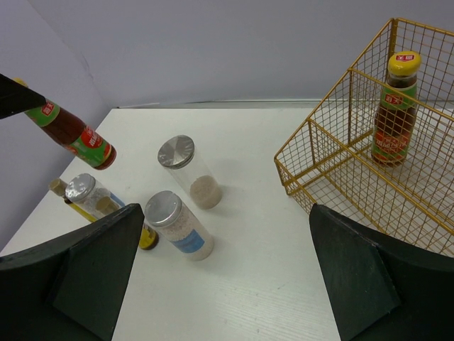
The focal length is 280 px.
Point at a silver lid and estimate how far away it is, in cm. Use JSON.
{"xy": [175, 153], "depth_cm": 47.3}
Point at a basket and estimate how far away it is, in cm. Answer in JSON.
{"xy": [327, 167], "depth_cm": 53.0}
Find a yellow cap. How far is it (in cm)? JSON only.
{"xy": [404, 63], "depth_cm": 31.9}
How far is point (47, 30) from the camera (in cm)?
79.6
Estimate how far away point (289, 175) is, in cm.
43.5
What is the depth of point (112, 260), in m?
0.113
